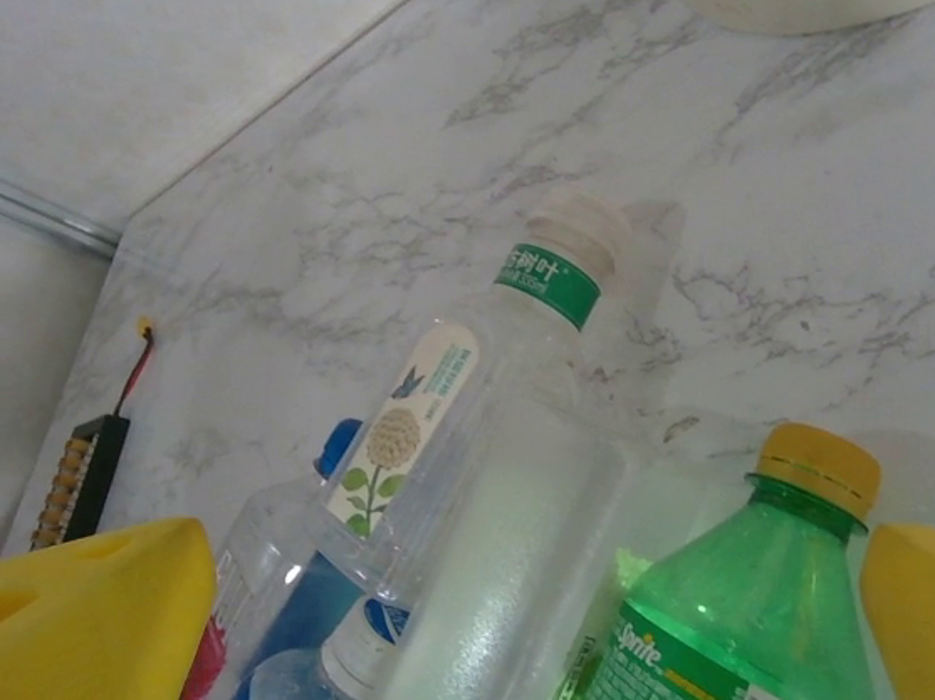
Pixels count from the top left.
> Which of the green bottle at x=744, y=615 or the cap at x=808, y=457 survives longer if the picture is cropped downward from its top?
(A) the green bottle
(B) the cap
(A) the green bottle
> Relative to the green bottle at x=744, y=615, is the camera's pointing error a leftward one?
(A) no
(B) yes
(B) yes
